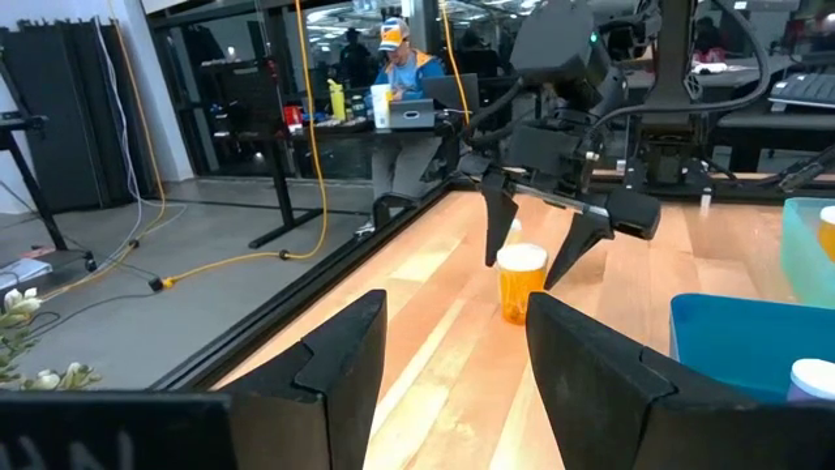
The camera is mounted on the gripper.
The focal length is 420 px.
Robot, is the orange medicine bottle near column 521, row 280 under 70 cm from your finger tips? True or false? true
